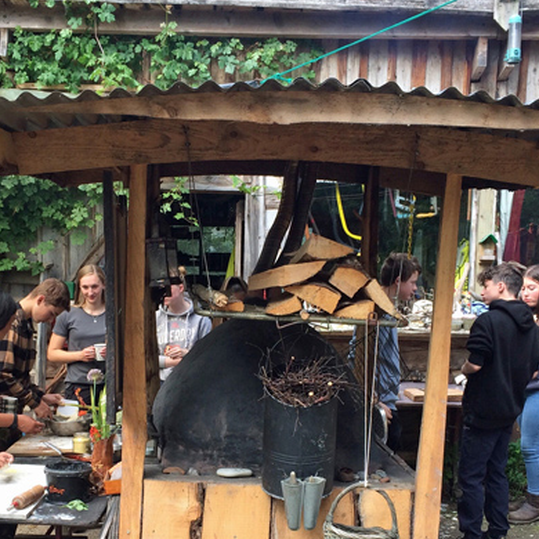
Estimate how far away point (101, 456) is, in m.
4.20
